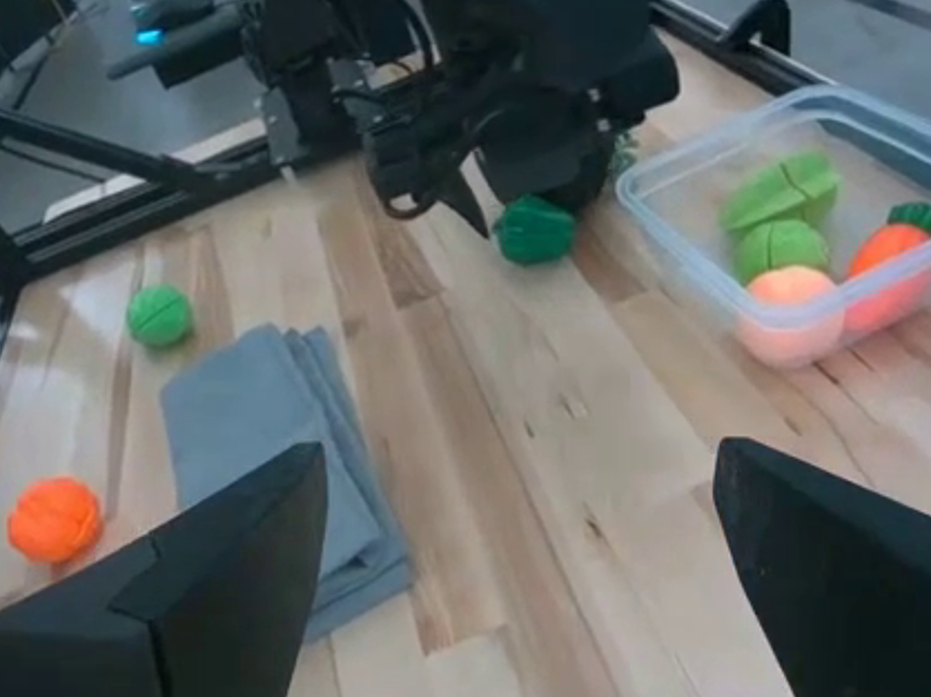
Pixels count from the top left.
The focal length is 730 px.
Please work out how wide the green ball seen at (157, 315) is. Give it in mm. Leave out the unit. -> 50
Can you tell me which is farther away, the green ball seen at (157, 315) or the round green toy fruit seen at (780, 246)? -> green ball
